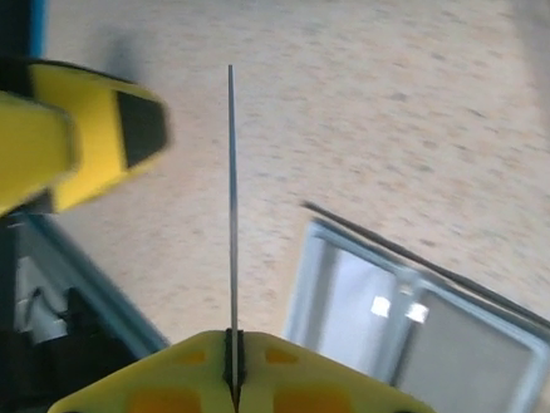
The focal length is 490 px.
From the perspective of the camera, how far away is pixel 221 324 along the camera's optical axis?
0.38 metres

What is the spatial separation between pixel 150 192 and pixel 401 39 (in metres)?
0.27

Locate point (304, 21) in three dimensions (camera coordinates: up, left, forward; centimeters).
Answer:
(11.1, -1.8, 29.2)

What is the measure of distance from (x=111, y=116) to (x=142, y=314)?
342 mm

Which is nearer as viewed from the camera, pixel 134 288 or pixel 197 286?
pixel 197 286

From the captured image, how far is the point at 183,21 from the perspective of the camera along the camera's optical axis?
377 mm

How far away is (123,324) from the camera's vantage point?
0.50 m

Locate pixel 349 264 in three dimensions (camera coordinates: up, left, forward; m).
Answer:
(-0.032, -0.042, 0.286)

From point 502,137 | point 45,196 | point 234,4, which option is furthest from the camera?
point 234,4

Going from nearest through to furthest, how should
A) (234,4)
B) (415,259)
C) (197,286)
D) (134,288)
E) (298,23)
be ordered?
(415,259)
(298,23)
(234,4)
(197,286)
(134,288)

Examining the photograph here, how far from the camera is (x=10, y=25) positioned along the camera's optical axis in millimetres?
637

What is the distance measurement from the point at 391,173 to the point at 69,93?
165 mm

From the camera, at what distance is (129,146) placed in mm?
170

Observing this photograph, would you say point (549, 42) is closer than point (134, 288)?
Yes

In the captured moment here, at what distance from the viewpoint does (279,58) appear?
0.31m

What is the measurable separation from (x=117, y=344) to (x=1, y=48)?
443 mm

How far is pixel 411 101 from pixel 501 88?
0.141ft

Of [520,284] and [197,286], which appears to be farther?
[197,286]

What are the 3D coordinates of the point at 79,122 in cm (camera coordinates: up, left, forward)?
(3.1, 7.1, 17.2)

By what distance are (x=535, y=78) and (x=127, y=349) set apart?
0.44m

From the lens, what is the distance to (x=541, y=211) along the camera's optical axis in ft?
0.70

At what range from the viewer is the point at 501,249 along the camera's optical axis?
22.8 cm

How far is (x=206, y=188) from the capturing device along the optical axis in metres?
0.38
